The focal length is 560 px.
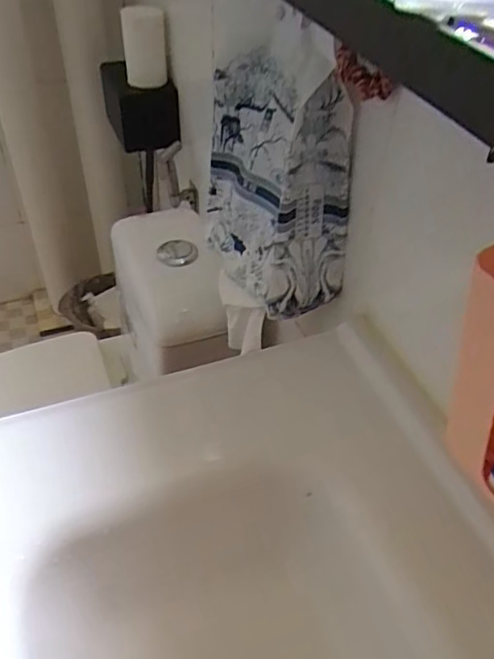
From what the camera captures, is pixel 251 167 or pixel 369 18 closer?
pixel 369 18

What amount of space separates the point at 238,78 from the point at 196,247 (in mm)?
342

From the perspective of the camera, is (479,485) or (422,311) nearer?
(479,485)

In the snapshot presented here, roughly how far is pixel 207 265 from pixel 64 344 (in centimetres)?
41.3

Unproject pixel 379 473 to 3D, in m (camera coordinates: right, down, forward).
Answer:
(0.125, 0.135, 0.524)

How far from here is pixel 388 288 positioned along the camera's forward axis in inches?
26.82

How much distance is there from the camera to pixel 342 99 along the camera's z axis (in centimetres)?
58.8

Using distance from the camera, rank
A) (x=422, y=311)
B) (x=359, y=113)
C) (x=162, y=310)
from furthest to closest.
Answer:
(x=162, y=310), (x=422, y=311), (x=359, y=113)

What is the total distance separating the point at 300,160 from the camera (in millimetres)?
608

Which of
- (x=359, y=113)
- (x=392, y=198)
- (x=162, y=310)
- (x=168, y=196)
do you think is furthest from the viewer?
(x=168, y=196)

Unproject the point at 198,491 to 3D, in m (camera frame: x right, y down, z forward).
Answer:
(-0.045, 0.152, 0.517)

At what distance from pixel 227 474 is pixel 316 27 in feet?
1.474

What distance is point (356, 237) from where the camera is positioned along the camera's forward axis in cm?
65.1

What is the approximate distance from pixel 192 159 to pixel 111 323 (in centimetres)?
49.7

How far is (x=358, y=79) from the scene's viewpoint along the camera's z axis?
524 millimetres

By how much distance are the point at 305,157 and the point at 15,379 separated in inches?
31.51

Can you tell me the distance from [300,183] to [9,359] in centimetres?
76.7

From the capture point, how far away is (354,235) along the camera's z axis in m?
0.649

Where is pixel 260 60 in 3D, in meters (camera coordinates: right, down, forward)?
(0.015, -0.302, 0.644)

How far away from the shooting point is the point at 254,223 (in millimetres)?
681

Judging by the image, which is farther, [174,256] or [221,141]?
[174,256]

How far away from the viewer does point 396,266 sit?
0.665 m

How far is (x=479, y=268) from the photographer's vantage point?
330 millimetres
